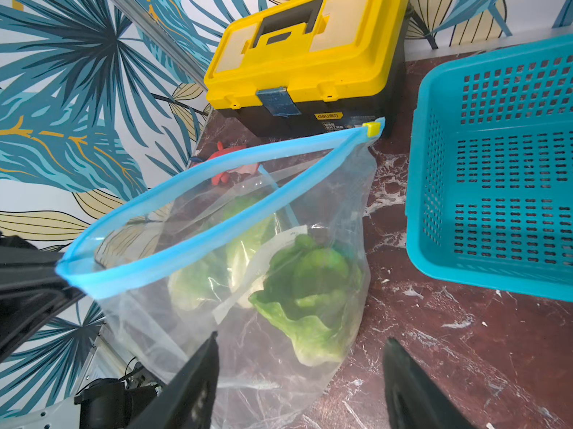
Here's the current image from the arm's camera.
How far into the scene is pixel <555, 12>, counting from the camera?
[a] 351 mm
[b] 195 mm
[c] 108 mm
[a]
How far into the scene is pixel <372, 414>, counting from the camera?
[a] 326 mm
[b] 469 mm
[a]
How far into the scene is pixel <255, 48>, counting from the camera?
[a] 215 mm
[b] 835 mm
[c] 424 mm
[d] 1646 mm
[c]
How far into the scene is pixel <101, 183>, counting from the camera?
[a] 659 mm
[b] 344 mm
[a]
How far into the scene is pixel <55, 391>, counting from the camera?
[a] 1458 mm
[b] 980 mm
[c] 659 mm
[c]
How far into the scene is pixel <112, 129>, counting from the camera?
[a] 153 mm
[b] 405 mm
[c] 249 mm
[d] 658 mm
[d]
